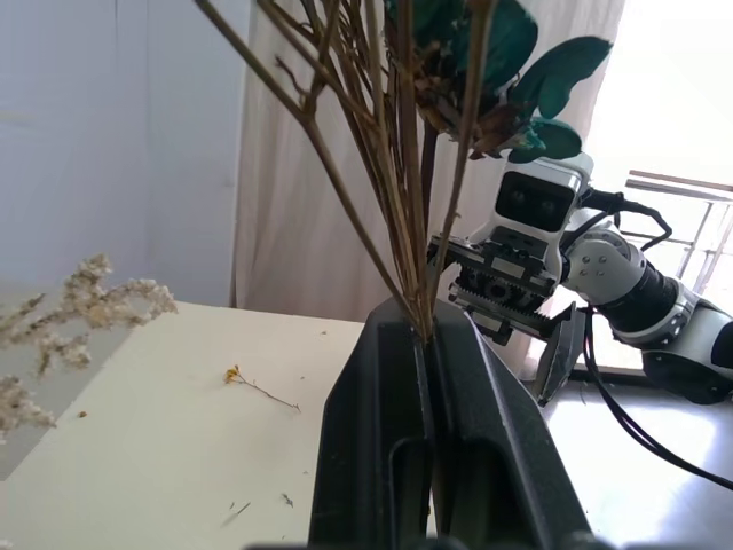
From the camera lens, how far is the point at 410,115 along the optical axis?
0.253ft

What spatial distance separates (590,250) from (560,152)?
0.755 feet

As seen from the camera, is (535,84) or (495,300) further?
(495,300)

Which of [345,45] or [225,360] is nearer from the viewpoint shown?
[345,45]

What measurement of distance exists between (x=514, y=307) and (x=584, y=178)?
9.0 centimetres

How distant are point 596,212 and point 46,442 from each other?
496mm

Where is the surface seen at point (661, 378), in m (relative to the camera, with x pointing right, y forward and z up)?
(0.240, 0.363, -0.082)

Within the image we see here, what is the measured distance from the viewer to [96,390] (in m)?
0.469

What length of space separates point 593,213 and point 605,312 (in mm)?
82

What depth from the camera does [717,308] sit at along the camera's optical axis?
0.346m

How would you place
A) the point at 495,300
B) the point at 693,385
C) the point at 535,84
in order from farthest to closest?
the point at 693,385, the point at 495,300, the point at 535,84

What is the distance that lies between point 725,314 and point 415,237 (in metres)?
0.384

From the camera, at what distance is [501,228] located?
0.269m

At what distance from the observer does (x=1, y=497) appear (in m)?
0.339

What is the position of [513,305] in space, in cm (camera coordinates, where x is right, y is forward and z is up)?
(8.6, 26.3, -1.6)

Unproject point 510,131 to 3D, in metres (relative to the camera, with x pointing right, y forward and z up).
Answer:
(0.033, 0.103, 0.034)

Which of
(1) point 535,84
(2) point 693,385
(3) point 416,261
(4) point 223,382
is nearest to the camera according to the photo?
(3) point 416,261

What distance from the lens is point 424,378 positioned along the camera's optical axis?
68 mm

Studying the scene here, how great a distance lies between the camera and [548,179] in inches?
9.98

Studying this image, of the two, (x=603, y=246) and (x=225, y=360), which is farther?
(x=225, y=360)

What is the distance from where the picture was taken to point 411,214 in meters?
0.075

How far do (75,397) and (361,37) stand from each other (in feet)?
1.666

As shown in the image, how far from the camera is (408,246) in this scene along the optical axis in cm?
7.6
